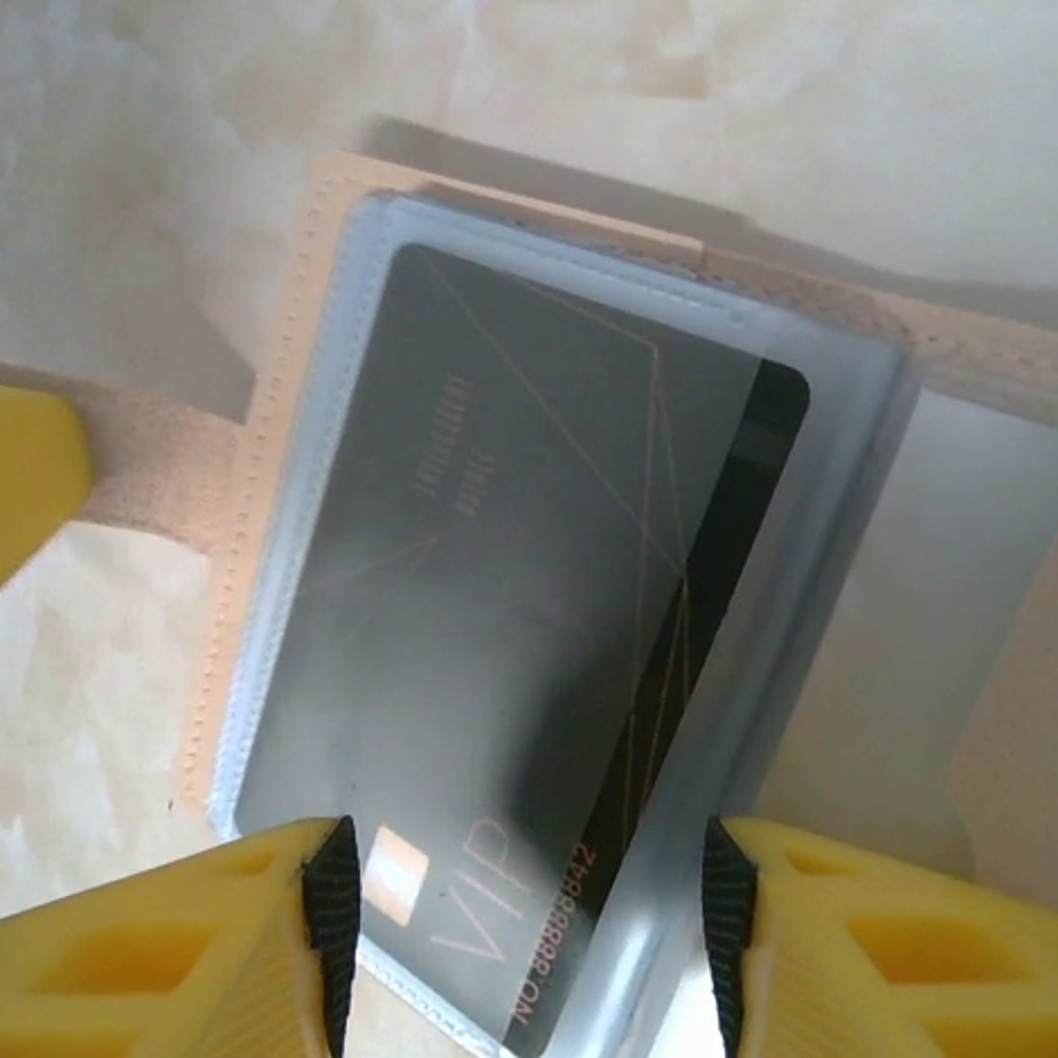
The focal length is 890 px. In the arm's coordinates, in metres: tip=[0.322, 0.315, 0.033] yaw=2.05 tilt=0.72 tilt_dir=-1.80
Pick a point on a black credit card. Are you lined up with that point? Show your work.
Black credit card: at (559, 462)
Where the gripper would land if it went straight down: (568, 841)
Offset right in the image ≈ -0.001 m
Offset up in the image ≈ 0.042 m
Image right, in the arm's axes = (cos(yaw), sin(yaw)) = (cos(2.05), sin(2.05)) = (-0.461, 0.887)
Image up, in the arm's axes = (-sin(yaw), cos(yaw)) = (-0.887, -0.461)
Move = offset right × image right + offset up × image up = -0.001 × (-0.461, 0.887) + 0.042 × (-0.887, -0.461) = (-0.037, -0.020) m
Goal = tip + move = (0.322, 0.315) + (-0.037, -0.020) = (0.285, 0.295) m
Length of the move = √((-0.037)² + (-0.020)²) = 0.042 m
Lined up (within 0.02 m)? 0.042 ≥ 0.02, so no
